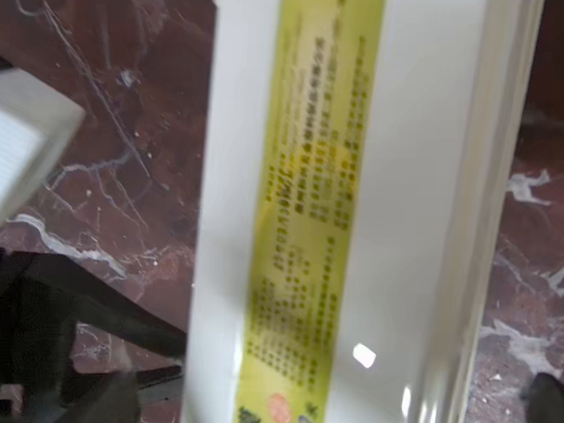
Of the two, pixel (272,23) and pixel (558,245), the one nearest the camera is pixel (272,23).
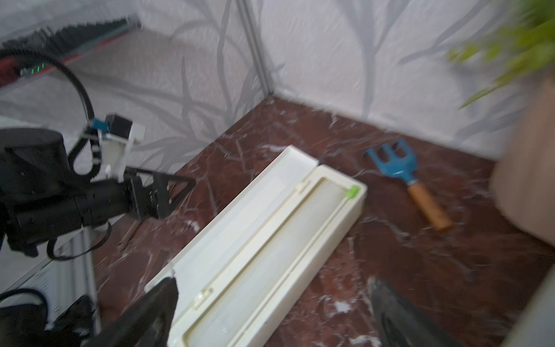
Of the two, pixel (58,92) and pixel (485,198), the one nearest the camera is pixel (485,198).
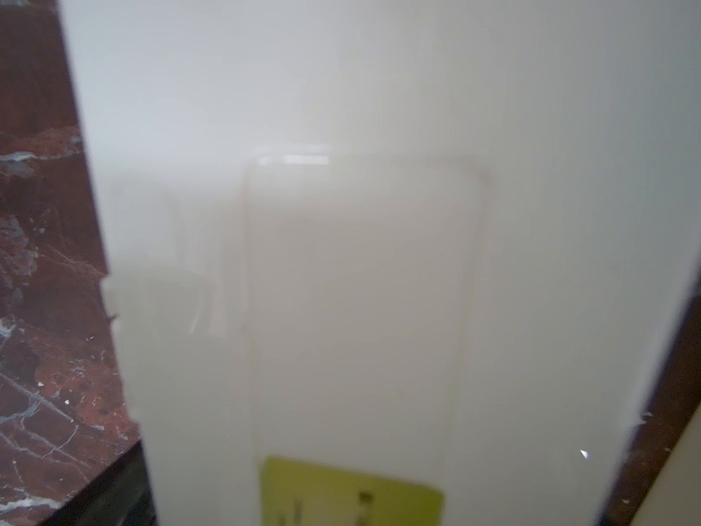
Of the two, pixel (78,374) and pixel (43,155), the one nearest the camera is pixel (43,155).
